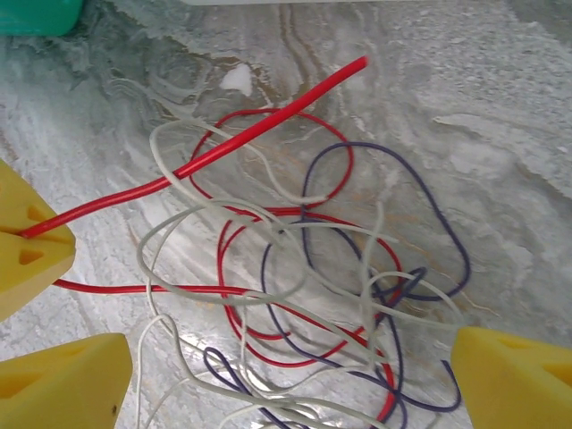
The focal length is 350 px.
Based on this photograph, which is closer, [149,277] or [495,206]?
[495,206]

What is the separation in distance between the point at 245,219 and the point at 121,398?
0.11 metres

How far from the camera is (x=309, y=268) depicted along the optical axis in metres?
0.17

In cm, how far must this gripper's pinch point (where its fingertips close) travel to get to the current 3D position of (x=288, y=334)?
7.8

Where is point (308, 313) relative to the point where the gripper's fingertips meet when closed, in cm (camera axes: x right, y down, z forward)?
(0.9, 1.2, 7.3)

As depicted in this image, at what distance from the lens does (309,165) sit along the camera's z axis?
0.583 ft

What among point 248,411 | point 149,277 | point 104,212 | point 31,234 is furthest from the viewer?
point 104,212

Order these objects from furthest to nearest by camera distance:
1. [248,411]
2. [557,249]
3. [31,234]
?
[248,411] > [557,249] > [31,234]

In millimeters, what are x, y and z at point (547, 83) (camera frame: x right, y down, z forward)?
(111, -56, 147)

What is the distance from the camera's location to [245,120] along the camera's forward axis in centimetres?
19.4

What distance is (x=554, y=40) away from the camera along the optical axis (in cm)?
14.8

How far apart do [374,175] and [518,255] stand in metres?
0.07

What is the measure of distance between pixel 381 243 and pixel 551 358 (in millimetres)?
91

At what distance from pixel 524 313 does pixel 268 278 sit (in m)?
0.11

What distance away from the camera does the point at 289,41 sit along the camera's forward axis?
19.2cm

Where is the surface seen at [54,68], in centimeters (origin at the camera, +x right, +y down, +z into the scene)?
(-17.2, -10.9, 25.6)

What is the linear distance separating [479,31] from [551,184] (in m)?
0.08

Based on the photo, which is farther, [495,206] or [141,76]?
[141,76]

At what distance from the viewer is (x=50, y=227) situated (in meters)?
0.10

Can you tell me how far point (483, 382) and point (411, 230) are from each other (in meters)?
0.08

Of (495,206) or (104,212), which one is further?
(104,212)

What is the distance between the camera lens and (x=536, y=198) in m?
0.14

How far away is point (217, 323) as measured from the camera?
7.16 inches

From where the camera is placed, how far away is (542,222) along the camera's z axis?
0.14 meters

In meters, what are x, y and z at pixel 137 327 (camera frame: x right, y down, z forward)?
(-0.086, 0.064, 0.198)

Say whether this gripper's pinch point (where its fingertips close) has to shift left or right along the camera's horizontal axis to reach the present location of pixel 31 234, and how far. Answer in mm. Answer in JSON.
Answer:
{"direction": "left", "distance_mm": 75}

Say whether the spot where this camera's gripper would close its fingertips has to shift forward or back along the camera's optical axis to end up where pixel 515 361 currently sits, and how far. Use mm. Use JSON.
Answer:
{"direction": "back", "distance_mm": 23}
